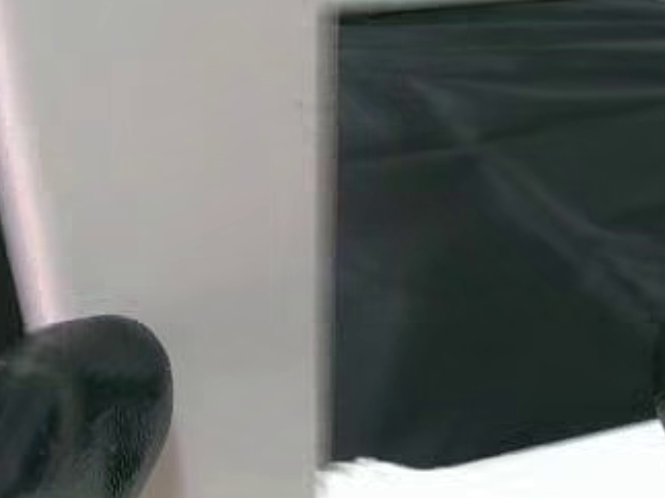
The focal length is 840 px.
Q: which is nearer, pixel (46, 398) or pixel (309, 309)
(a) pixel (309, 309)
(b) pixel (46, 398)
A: (b) pixel (46, 398)
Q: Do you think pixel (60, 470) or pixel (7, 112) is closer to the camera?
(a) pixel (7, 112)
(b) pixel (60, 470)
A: (b) pixel (60, 470)
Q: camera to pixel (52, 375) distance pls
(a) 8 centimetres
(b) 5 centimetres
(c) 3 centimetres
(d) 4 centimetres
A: (a) 8 centimetres
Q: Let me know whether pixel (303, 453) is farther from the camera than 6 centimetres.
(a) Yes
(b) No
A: (a) Yes
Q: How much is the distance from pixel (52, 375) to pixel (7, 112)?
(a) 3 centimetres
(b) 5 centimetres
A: (a) 3 centimetres
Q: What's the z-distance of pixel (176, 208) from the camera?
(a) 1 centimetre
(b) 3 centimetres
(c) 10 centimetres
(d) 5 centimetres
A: (c) 10 centimetres
